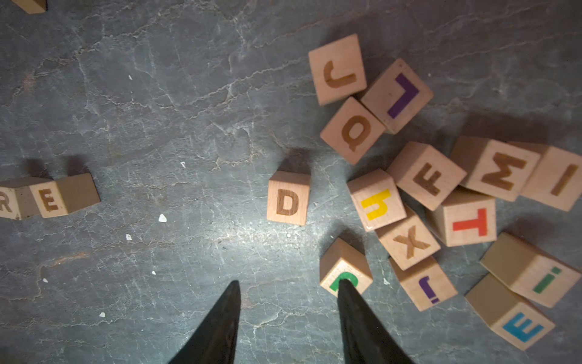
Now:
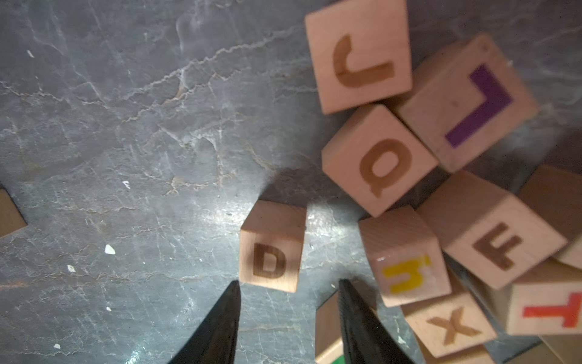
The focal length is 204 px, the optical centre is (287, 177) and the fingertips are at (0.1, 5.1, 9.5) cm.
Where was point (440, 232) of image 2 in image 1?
[395, 176]
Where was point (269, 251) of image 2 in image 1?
[287, 194]
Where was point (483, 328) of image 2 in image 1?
[430, 242]
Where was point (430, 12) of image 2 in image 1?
[380, 48]
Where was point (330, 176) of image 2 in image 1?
[325, 141]
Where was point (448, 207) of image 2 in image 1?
[401, 162]
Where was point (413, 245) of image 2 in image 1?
[378, 183]
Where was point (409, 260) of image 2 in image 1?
[376, 193]
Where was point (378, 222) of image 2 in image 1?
[359, 178]
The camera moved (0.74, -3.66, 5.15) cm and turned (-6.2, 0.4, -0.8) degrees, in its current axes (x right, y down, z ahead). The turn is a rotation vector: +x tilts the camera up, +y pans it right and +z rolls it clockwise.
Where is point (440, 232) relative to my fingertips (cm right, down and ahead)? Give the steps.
In image 1: (395, 176)
Lens distortion: small
With the camera's turn undone = (395, 176) rotated by (6.2, -0.4, 0.8) degrees = (394, 155)
Disparity in y = 155 - 232 = -77 px
Pixels from centre = 155 - 177 = -22 px
Depth = (focal length · move down - pixels from centre · move ahead) / disparity = (204 · (-3.66) - (-22) · 5.15) / (-77) = (-746.64 - (-113.3)) / (-77) = -633.34 / (-77) = 8.2 cm
Right of the camera = (x - centre x) · depth / focal length = (440 - 287) · 8.2 / 204 = 6.1 cm
Down from the camera = (y - centre y) · depth / focal length = (232 - 177) · 8.2 / 204 = 2.2 cm
From the fingertips = (right, down, depth) - fingertips = (6.1, 2.2, 8.2) - (0.1, 5.1, 9.5) = (6.0, -2.9, -1.3) cm
Between the fingers? no
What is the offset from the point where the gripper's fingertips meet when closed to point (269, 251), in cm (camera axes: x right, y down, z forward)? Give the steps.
In image 1: (287, 194)
Lens distortion: small
With the camera's turn undone = (287, 194) rotated by (6.2, -0.4, 0.8) degrees = (285, 172)
Disparity in y = 172 - 251 = -79 px
Pixels from centre = 172 - 177 = -5 px
Depth = (focal length · move down - pixels from centre · move ahead) / disparity = (204 · (-3.66) - (-5) · 5.15) / (-79) = (-746.64 - (-25.75)) / (-79) = -720.89 / (-79) = 9.1 cm
Right of the camera ≈ -0.8 cm
Down from the camera ≈ 3.1 cm
From the fingertips = (right, down, depth) - fingertips = (-0.8, 3.1, 9.1) - (0.1, 5.1, 9.5) = (-0.9, -2.0, -0.4) cm
Between the fingers? no
